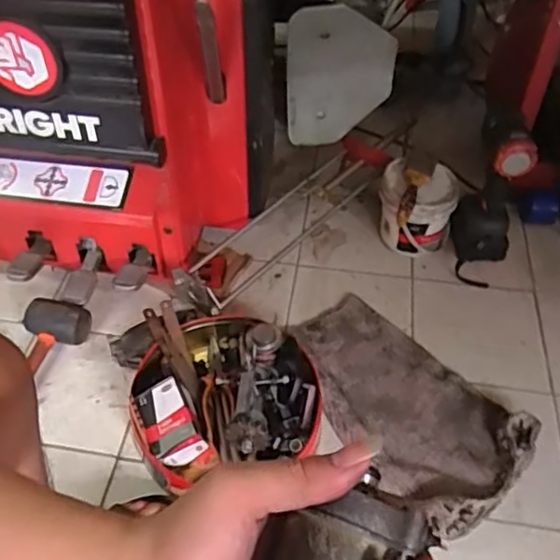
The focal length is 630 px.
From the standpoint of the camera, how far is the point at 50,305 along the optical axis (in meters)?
0.981

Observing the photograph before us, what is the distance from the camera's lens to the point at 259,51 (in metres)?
0.897

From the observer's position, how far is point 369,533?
0.277 metres

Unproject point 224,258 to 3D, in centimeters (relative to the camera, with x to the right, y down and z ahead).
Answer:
(-9.6, -3.8, 108.3)

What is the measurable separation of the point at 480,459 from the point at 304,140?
546 mm

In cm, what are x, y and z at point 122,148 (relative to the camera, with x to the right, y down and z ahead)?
(-21.3, -17.8, 84.1)

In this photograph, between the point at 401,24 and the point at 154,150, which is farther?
the point at 401,24

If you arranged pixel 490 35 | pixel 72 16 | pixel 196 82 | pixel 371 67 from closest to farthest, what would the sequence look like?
pixel 72 16, pixel 196 82, pixel 371 67, pixel 490 35

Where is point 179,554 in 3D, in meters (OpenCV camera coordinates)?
(-0.041, 0.112, 0.262)

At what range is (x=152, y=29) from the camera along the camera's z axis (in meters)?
0.763

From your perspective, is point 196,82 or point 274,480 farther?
point 196,82

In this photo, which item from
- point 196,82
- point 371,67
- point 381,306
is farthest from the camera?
point 381,306

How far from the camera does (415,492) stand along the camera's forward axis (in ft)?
2.717

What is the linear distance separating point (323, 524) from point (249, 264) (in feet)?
2.801

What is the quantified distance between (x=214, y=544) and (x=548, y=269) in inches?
40.22

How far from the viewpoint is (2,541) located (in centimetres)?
26.9

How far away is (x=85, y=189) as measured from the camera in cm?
86.6

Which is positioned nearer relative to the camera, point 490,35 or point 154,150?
point 154,150

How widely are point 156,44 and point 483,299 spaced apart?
66.2cm

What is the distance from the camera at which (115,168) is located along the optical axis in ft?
2.831

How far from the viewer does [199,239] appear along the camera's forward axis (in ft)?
3.662

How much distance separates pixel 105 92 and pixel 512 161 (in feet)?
1.937

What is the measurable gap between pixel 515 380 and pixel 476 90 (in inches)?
29.05
